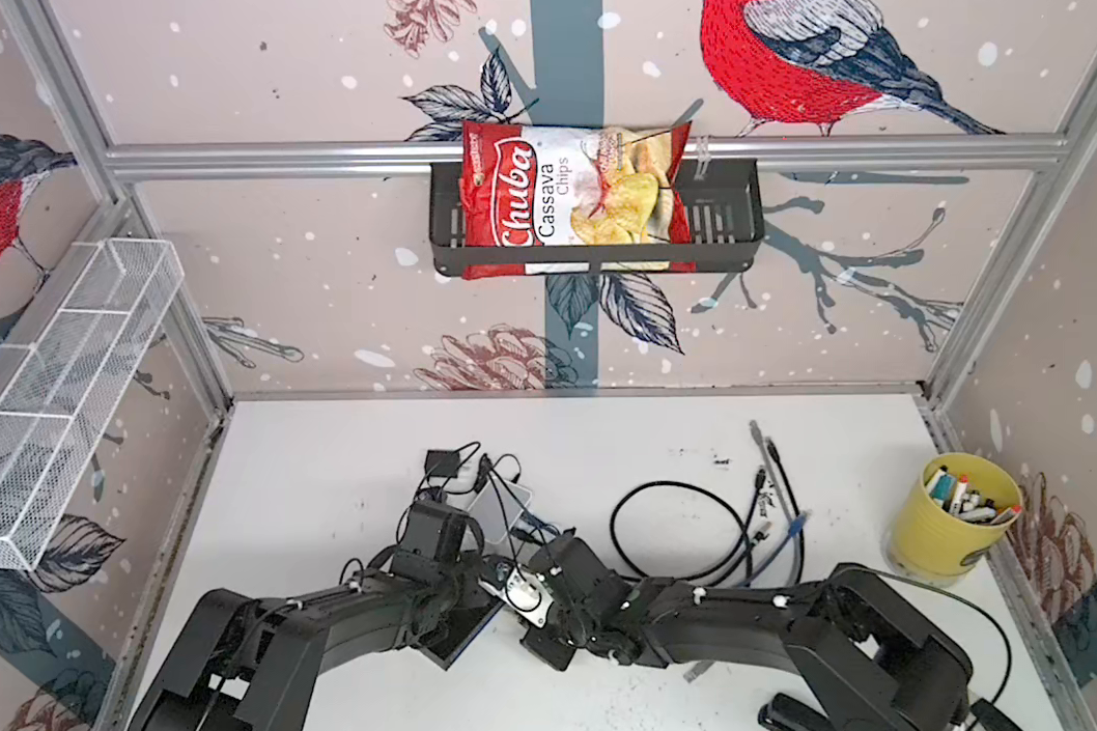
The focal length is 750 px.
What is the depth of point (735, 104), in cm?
95.0
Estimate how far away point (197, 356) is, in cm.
120.0
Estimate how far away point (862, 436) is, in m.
1.202
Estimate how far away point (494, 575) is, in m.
0.845
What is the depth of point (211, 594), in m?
0.526
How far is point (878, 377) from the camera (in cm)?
129.5
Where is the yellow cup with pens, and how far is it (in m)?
(959, 506), 0.940 m
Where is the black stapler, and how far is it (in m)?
(795, 721), 0.856 m
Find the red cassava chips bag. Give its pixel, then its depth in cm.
(538, 200), 91.3 cm
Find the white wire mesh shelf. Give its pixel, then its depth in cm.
(35, 438), 77.1 cm
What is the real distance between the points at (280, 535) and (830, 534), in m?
0.779
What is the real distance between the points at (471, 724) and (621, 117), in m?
0.777
